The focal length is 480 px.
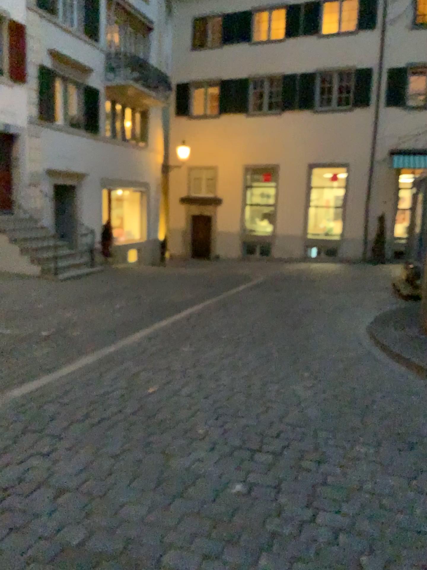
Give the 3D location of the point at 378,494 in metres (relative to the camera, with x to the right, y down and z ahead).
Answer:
(0.85, 1.11, 2.47)

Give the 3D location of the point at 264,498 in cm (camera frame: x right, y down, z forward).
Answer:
(26, 109, 238)

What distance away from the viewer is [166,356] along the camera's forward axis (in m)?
4.83

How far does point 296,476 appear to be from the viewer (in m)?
2.61

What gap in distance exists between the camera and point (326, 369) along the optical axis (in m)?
4.53

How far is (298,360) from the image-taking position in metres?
4.77

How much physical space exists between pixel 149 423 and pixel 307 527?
136 cm

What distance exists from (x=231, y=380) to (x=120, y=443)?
4.68 feet

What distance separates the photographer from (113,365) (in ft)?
14.6

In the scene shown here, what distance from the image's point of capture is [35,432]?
3027 millimetres

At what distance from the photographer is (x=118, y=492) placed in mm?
2396

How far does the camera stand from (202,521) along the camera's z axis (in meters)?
2.18

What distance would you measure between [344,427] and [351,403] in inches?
19.1

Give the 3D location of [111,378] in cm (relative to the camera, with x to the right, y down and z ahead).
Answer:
(-86, 85, 409)

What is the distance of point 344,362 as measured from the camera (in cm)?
475

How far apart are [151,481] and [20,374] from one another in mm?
2072

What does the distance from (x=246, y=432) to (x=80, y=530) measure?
52.0 inches
